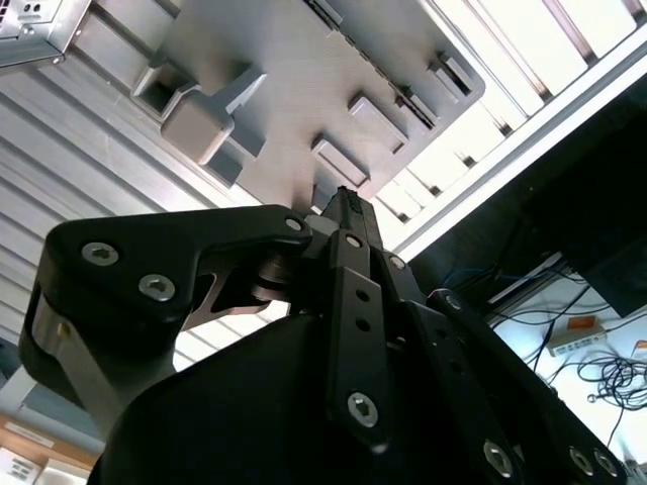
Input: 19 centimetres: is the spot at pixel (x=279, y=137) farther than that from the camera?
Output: Yes
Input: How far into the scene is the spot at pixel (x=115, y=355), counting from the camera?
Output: That's 7.3 centimetres.
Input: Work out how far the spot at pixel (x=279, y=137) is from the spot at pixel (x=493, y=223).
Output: I get 110.6 centimetres.
